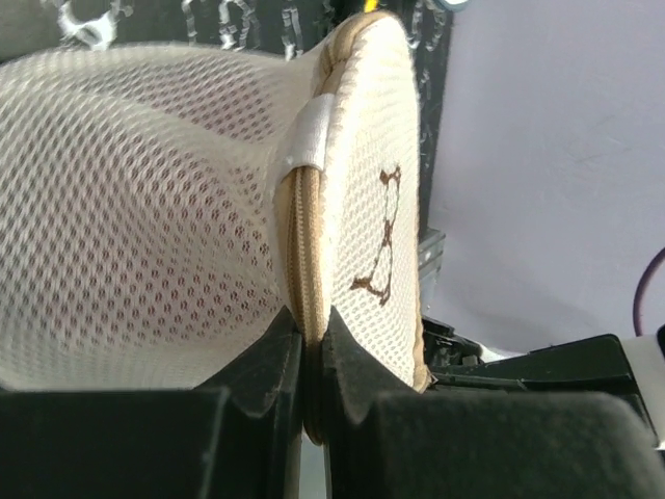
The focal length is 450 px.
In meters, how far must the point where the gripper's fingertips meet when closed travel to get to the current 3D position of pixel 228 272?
0.031

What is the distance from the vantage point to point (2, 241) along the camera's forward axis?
157 mm

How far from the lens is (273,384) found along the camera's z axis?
7.8 cm

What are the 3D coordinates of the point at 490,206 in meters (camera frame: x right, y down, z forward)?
(0.239, -0.065, 0.687)

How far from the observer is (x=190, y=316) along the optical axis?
0.156 m

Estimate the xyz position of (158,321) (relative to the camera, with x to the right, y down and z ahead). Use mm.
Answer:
(-62, 26, 157)

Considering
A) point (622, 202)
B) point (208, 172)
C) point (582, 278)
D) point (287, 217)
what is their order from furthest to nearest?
point (582, 278)
point (622, 202)
point (208, 172)
point (287, 217)

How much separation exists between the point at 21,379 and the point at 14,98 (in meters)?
0.109

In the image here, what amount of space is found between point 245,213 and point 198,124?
4.1cm

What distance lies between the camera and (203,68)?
6.86 inches

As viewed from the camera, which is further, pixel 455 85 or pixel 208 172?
pixel 455 85

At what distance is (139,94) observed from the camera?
0.554 feet

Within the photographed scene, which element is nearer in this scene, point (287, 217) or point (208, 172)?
point (287, 217)

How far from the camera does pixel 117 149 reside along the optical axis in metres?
0.156

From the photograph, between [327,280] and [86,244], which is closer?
[327,280]

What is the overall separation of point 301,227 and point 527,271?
65.0 centimetres

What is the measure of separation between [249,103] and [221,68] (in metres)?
0.024

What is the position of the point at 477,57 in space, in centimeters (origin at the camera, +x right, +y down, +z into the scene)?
(20.2, -26.8, 63.3)

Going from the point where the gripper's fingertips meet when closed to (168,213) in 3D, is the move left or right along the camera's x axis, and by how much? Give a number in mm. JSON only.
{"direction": "left", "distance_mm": 49}

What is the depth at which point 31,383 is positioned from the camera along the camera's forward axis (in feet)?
0.559

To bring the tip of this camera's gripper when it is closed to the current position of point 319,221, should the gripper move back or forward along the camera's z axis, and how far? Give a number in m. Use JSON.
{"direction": "back", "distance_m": 0.036}

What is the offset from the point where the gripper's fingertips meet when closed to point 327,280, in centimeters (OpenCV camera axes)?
(0.6, -1.1, -3.3)

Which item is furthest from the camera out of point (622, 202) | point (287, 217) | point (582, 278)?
point (582, 278)

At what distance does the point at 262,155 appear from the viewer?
0.496 feet

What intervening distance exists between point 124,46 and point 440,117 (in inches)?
18.76

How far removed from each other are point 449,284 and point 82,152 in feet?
2.246

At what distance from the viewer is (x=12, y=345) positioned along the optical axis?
16.2cm
